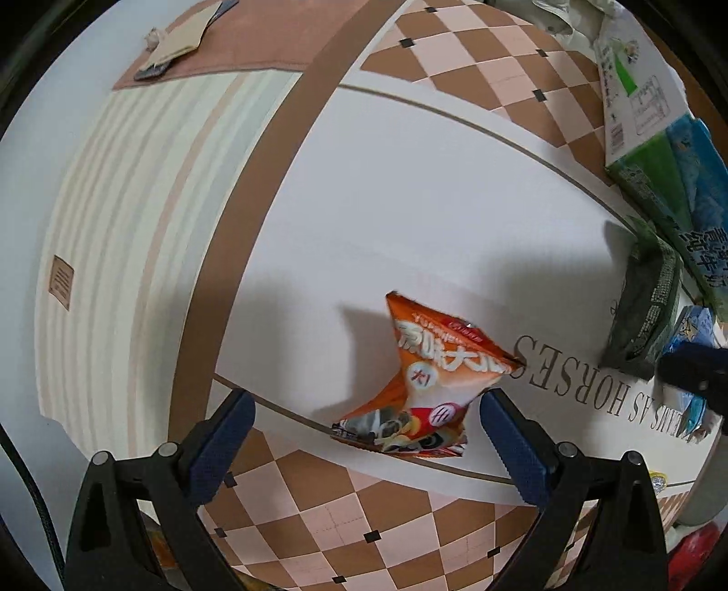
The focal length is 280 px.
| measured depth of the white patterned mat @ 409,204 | 13 cm |
